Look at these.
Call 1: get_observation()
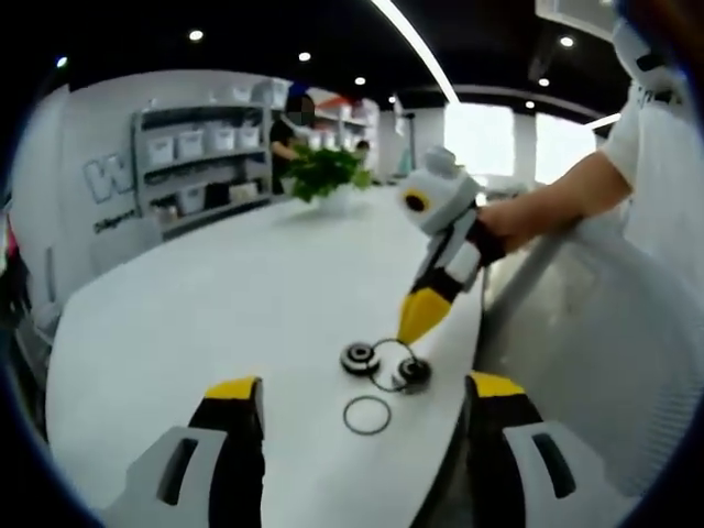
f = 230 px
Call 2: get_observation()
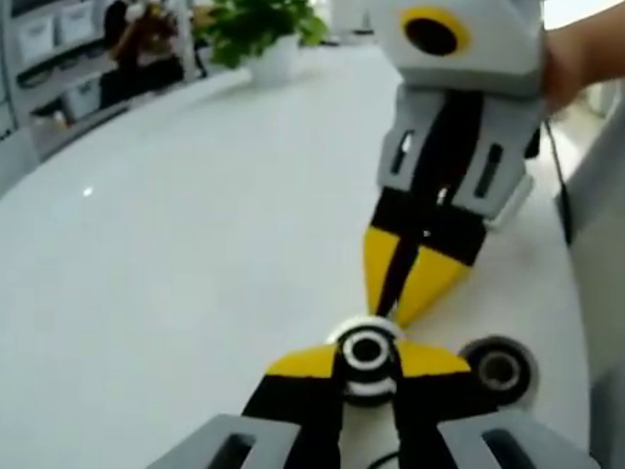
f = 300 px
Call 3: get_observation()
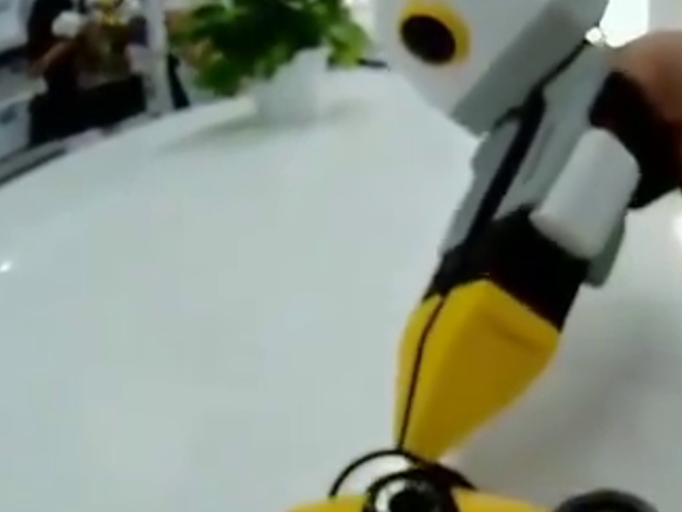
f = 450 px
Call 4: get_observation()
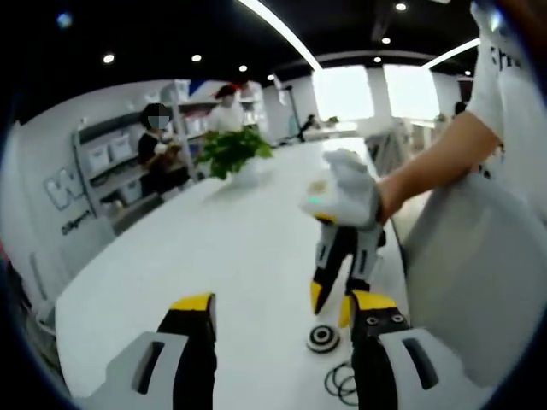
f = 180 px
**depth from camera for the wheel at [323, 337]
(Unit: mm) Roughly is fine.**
177

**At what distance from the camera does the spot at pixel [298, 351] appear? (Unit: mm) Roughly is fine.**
182

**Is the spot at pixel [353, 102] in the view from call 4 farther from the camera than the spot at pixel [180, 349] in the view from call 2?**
Yes.

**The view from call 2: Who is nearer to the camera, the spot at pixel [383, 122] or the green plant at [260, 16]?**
spot at pixel [383, 122]

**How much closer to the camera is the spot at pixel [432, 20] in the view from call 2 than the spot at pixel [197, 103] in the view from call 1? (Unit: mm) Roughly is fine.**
1240

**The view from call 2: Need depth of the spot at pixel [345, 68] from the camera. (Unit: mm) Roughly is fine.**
825

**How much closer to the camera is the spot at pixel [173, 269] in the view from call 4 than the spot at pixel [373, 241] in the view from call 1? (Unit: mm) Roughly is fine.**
240

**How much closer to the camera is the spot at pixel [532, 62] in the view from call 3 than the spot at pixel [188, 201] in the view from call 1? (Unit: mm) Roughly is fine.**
1637

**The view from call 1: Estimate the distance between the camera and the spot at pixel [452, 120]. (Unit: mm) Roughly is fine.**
3878

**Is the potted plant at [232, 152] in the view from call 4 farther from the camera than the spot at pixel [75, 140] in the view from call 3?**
No.

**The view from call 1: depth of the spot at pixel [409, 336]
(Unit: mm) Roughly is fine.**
177

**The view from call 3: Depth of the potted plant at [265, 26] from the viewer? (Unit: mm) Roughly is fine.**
678

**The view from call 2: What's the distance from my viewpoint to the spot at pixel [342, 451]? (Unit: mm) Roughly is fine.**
107

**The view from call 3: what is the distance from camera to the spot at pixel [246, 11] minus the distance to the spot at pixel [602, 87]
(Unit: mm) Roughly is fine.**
557

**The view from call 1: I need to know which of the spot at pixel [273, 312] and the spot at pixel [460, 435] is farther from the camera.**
spot at pixel [273, 312]

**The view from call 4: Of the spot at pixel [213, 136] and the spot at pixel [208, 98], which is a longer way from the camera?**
spot at pixel [208, 98]

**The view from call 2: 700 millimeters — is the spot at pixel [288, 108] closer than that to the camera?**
Yes.

